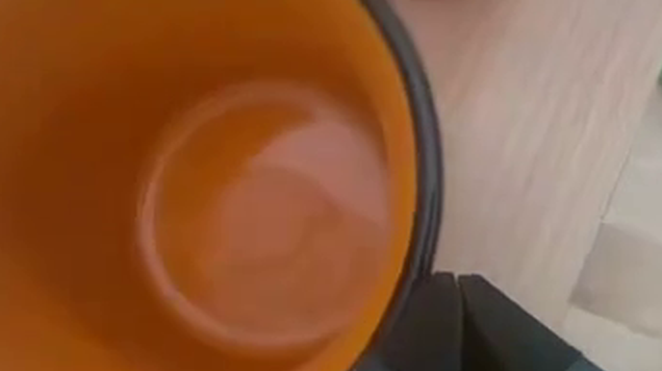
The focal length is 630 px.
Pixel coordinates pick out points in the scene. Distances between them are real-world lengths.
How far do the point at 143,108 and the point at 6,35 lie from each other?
0.040 meters

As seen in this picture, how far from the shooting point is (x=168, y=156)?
0.183 meters

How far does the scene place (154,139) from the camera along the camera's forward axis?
17.9cm

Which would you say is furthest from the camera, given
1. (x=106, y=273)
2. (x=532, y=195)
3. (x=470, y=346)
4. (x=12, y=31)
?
(x=532, y=195)

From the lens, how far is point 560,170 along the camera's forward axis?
0.636 ft

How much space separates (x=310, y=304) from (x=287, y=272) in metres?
0.011

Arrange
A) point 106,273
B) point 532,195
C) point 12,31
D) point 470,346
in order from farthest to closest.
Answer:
1. point 532,195
2. point 106,273
3. point 12,31
4. point 470,346

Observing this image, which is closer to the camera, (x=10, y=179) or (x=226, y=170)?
(x=10, y=179)

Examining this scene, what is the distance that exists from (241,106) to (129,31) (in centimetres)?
4.1

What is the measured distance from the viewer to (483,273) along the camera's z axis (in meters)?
0.195

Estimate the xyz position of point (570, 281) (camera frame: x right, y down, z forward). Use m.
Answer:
(0.075, 0.030, 0.189)

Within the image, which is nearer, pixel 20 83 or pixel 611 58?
pixel 20 83

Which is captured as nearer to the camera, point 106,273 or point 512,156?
point 106,273

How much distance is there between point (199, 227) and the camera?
18.4 centimetres

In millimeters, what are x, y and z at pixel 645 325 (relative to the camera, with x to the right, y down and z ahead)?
(167, 75, 312)

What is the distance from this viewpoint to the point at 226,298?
0.182 metres

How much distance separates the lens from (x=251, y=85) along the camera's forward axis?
0.177m

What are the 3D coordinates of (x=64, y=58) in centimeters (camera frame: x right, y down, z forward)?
(-5.8, -2.8, 14.5)

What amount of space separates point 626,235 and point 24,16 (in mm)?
294

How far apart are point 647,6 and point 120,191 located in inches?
6.74

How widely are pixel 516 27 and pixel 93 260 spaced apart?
0.145m

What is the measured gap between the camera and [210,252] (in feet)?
0.602

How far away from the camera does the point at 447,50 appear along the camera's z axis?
20.5cm
